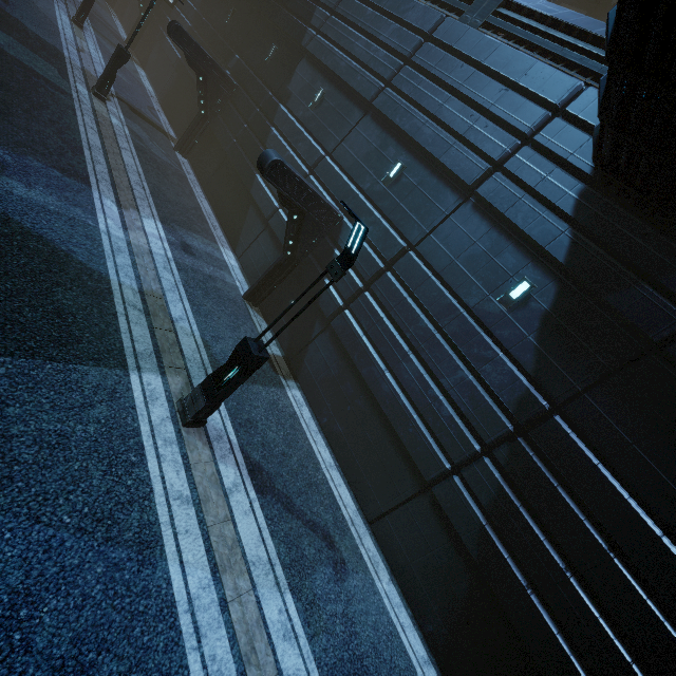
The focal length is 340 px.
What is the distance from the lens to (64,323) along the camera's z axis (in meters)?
6.85

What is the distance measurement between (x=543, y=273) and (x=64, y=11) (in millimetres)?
31841

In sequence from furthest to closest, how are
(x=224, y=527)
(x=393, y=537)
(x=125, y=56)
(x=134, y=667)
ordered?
1. (x=125, y=56)
2. (x=393, y=537)
3. (x=224, y=527)
4. (x=134, y=667)

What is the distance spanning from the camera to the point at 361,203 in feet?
39.4

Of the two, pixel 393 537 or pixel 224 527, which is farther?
pixel 393 537

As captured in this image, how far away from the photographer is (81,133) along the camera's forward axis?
1251 centimetres

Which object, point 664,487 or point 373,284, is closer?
point 664,487

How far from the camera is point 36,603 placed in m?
4.09

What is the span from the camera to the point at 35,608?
4055 mm

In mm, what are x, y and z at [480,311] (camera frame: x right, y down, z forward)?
(3911, -741, 9305)

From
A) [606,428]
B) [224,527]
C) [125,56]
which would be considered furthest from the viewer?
[125,56]

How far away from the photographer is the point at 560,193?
8602 mm

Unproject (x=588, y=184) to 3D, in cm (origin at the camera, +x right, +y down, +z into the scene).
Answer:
(630, -386, 849)

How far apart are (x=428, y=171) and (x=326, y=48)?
346 inches

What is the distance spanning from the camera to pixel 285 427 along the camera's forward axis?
1000 cm

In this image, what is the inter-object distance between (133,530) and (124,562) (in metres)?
0.45

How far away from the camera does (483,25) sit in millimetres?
11375

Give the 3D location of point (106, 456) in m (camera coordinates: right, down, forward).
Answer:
(-3.96, 2.03, 5.77)

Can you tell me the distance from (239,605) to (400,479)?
518 cm

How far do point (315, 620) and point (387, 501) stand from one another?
3645 millimetres

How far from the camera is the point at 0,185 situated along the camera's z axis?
7.98m

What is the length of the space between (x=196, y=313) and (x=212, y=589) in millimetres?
7282

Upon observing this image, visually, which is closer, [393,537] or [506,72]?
[393,537]
